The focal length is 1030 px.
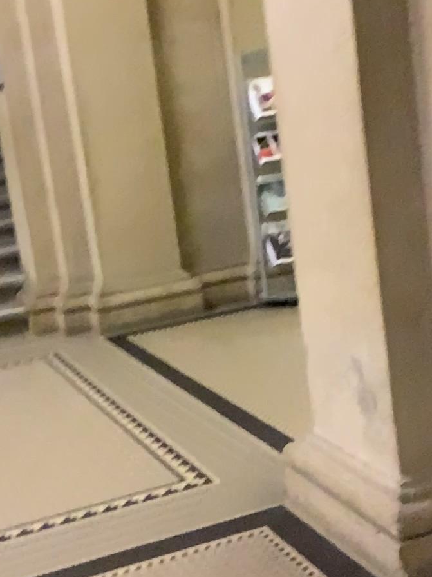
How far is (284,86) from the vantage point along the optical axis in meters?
3.22

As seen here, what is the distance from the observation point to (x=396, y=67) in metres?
2.85

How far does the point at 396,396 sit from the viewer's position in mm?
2993

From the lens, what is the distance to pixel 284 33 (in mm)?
3152

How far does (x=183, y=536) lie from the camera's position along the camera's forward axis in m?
3.45

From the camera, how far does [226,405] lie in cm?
471

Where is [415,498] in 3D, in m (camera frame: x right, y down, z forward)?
(0.57, 0.60, 3.03)

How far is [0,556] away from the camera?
3.48 meters

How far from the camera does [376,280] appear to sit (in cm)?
293

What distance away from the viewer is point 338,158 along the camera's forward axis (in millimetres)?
2997

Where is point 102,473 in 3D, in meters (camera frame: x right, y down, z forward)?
(-0.46, 0.73, 4.09)
